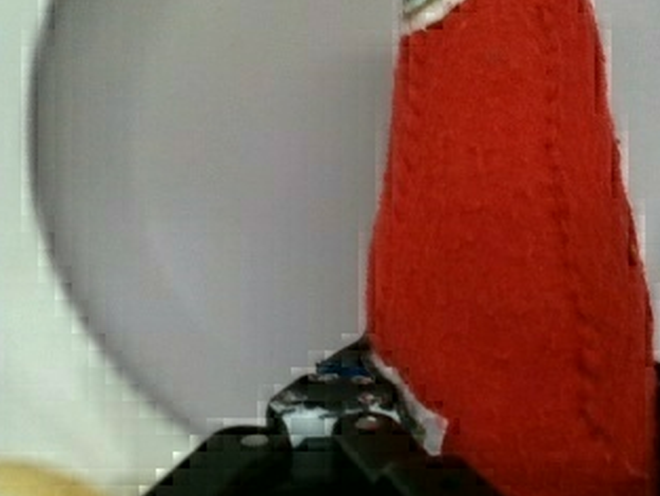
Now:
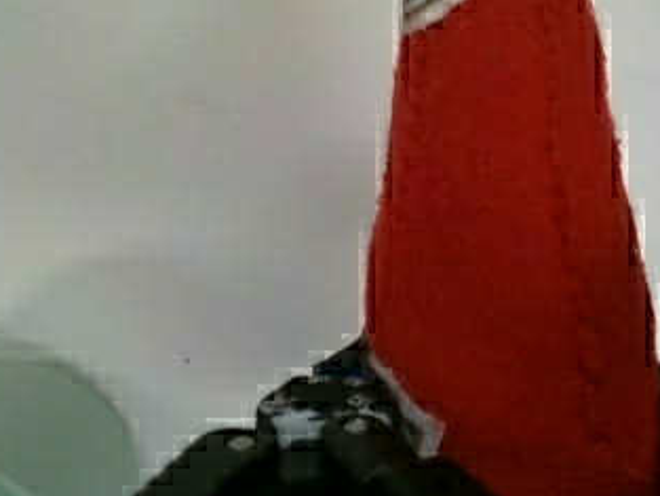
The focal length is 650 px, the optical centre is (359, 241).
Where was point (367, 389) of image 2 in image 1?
on the gripper
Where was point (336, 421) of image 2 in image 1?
on the gripper
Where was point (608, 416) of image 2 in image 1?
moved
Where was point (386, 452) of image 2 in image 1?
on the gripper
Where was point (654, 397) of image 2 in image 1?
on the gripper
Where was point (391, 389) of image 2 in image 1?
on the gripper
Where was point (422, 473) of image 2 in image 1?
on the gripper
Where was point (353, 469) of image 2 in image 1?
on the gripper
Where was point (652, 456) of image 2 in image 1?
on the gripper
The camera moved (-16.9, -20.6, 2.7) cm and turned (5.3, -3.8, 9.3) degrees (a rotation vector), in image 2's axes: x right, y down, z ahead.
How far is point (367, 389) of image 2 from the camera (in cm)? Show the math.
In image 1: it moves with the camera, so can't triangulate
Estimated depth ≈ 12.7 cm
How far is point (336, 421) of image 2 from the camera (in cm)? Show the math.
In image 1: it moves with the camera, so can't triangulate
Estimated depth ≈ 11.2 cm
